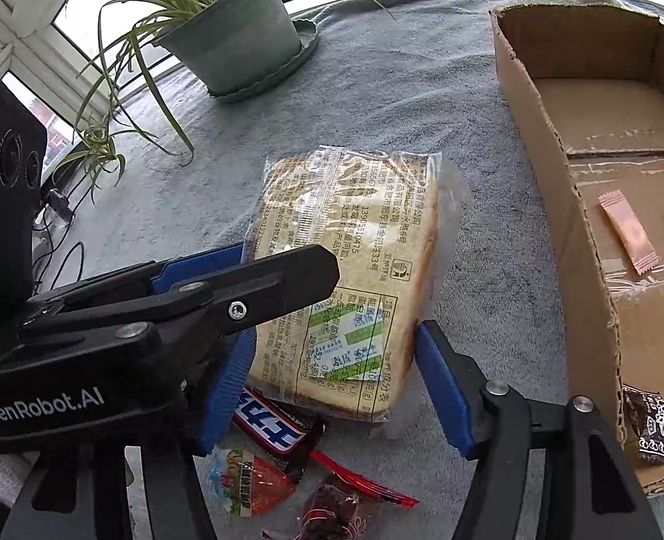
Out of the spot at pixel (336, 218) and the spot at pixel (533, 200), closest to the camera is the spot at pixel (336, 218).
The 3D distance between the spot at pixel (444, 24) and the spot at pixel (227, 297) comes to 32.0 cm.
Looking at the spot at pixel (231, 117) and the spot at pixel (227, 297), what sits nearer the lens is the spot at pixel (227, 297).
The z-distance from the camera to the spot at pixel (444, 24) is 23.0 cm.
Out of the spot at pixel (249, 12) and the spot at pixel (217, 461), closest to the camera is the spot at pixel (217, 461).
